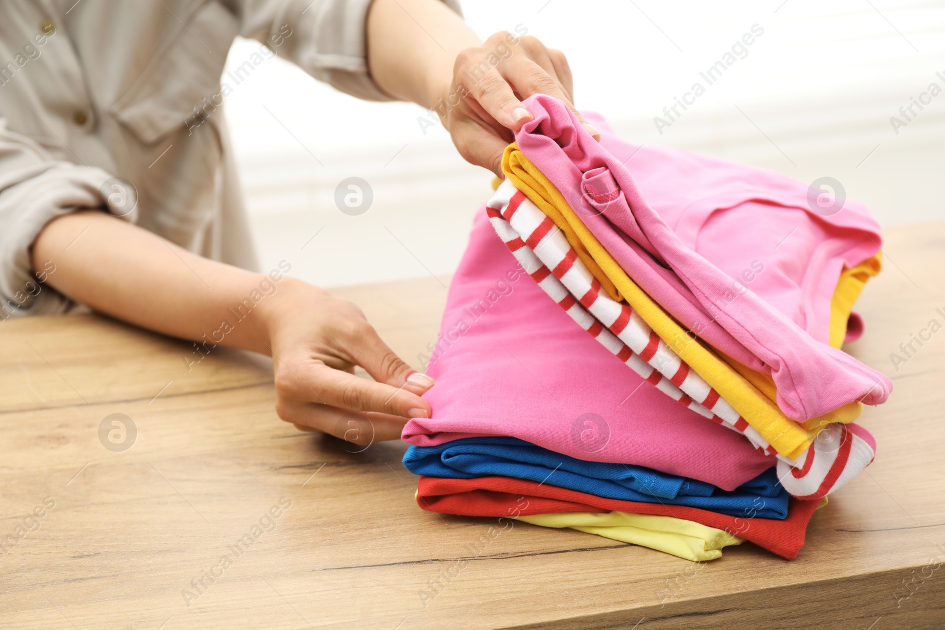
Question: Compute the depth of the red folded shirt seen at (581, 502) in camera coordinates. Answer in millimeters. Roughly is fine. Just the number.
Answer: 614

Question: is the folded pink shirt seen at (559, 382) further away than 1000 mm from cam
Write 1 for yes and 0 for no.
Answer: 0

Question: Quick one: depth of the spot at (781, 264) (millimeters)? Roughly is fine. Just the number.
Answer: 703

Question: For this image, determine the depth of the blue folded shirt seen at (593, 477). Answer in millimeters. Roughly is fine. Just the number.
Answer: 615

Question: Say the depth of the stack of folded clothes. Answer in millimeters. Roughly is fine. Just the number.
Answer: 588

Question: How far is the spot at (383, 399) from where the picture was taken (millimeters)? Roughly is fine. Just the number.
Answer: 658

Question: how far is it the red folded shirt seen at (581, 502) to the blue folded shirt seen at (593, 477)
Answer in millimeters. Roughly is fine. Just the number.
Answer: 16

